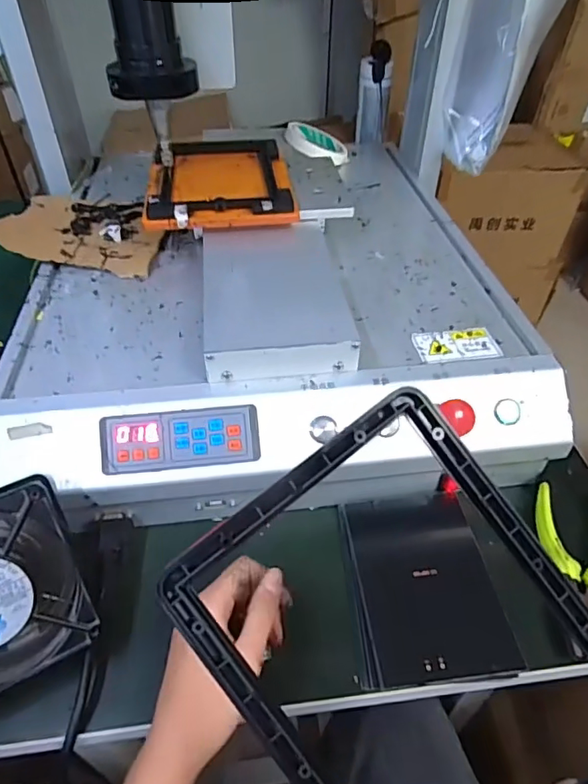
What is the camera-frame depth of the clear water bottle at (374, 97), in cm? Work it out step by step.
Edges: (378, 39), (371, 143)
Real size across the view ≈ 15.9 cm
Apparent size = √((378 − 371)² + (143 − 39)²) = 104 px
Focal length ≈ 520 px
Depth = focal length × real size ÷ apparent size = 520 × 15.9 ÷ 104 = 79.5 cm
